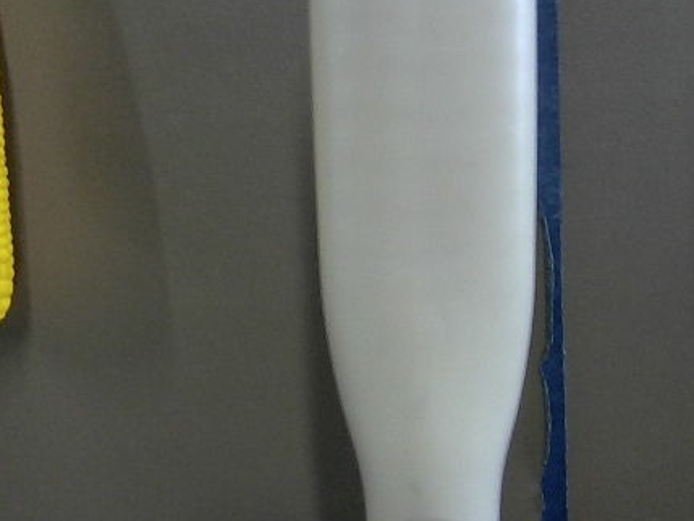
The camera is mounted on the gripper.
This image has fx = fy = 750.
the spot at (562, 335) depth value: 10.9 inches.
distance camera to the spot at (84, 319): 11.6 inches.
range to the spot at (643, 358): 10.9 inches.
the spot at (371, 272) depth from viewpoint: 4.3 inches.
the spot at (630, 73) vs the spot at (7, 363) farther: The spot at (7, 363).
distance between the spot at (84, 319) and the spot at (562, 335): 7.2 inches.
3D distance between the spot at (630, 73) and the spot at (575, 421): 5.1 inches.
